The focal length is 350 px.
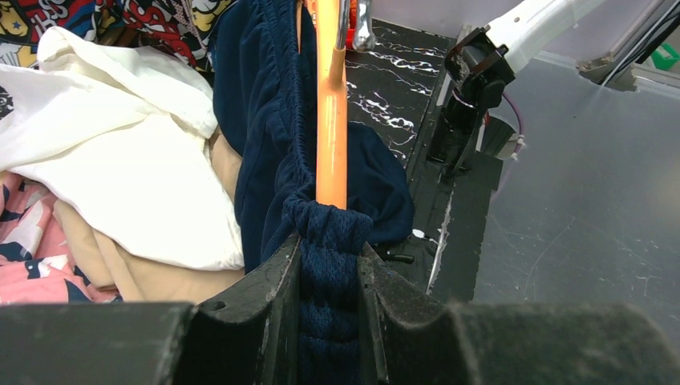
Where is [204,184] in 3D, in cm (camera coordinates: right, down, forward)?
(-15.6, -1.4, 41.5)

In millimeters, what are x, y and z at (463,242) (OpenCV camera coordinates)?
(175, 63, 465)

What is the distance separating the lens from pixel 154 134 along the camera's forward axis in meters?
0.45

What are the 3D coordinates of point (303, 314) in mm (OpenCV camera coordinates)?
(-10, 38, 113)

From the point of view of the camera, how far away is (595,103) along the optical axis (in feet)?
2.09

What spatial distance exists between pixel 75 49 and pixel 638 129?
87.8 centimetres

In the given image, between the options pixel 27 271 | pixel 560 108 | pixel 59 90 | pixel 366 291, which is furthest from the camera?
pixel 560 108

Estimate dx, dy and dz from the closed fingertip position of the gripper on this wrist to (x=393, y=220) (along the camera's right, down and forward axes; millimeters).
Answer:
(80, 14, 304)

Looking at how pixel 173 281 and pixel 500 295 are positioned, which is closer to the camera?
pixel 173 281

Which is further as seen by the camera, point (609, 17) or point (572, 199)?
point (609, 17)

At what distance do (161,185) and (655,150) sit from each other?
0.77 meters

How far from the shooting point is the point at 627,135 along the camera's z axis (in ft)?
1.95

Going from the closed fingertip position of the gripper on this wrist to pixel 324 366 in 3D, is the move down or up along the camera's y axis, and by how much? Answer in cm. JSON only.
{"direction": "down", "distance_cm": 3.5}

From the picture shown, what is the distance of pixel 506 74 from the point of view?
463 mm

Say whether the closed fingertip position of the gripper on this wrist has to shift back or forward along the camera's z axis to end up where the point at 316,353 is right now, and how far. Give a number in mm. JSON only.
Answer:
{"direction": "back", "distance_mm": 43}

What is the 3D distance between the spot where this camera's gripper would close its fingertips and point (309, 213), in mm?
32

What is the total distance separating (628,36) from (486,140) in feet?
1.17

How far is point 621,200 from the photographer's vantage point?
0.52 metres

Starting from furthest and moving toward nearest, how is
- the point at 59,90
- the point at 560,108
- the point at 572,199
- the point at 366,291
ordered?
1. the point at 560,108
2. the point at 572,199
3. the point at 59,90
4. the point at 366,291

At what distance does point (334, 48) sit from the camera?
137mm

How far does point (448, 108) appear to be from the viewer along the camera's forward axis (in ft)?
1.80

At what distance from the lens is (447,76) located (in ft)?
2.12

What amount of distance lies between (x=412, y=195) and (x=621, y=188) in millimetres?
336

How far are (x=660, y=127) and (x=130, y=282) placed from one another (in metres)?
0.86

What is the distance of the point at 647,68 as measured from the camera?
0.70 m

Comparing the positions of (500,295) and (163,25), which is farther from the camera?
(163,25)

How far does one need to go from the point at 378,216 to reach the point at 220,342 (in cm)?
41.9
